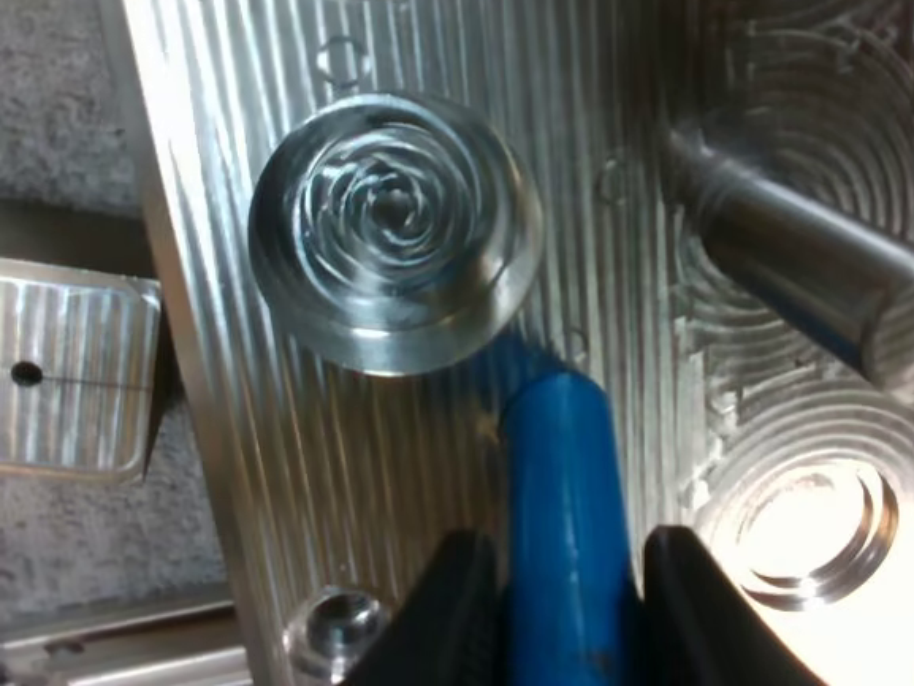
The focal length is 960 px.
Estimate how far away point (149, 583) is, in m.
0.212
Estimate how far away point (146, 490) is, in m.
0.204
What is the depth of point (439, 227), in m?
0.141
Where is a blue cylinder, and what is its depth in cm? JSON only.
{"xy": [561, 514], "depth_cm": 11.3}
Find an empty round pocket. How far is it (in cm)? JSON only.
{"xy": [393, 236], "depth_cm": 14.1}
